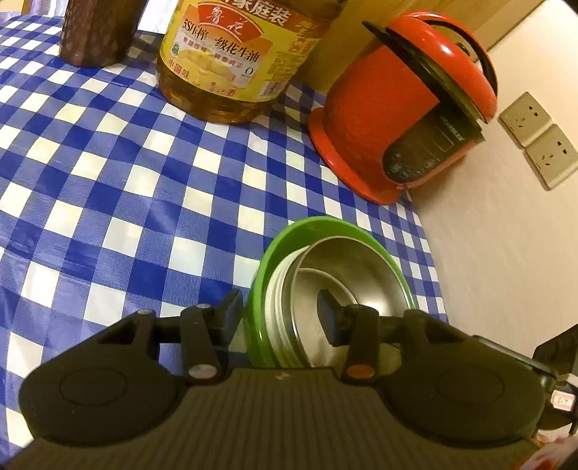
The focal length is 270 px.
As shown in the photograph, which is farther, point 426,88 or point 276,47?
point 426,88

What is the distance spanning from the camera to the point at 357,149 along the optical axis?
33.5 centimetres

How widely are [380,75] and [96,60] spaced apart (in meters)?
0.35

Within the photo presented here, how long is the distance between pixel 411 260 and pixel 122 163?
0.40m

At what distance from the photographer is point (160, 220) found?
0.674 feet

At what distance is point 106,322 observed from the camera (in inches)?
5.74

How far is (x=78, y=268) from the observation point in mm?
150

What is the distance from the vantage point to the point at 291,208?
0.29 m

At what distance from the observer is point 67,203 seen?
0.16 metres

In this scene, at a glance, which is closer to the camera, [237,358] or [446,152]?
[237,358]

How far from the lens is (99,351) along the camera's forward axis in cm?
5.8

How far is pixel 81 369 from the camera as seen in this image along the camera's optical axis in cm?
4.9

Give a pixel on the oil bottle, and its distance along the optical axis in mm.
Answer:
(231, 54), 214 mm

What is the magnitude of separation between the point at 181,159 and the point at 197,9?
153 mm

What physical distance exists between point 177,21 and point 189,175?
169 mm

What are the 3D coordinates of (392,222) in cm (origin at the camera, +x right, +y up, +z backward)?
(17.4, 1.0, -40.1)

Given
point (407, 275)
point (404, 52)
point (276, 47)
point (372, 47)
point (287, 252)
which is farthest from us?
point (407, 275)

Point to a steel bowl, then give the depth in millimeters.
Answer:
(361,268), 196 millimeters

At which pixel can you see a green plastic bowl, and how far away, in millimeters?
(258,289), 134 millimeters

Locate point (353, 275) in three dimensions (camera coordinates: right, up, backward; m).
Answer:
(0.055, -0.036, -0.201)
